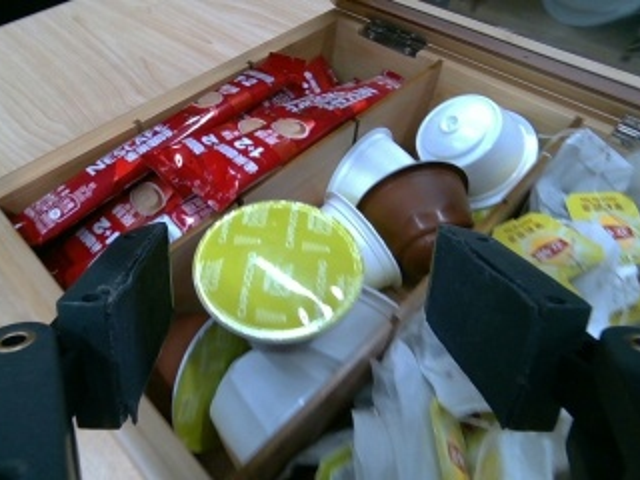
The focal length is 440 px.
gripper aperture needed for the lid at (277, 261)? It's about 0.05 m across.
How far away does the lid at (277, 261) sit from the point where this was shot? Roughly 0.14 m from the viewpoint.
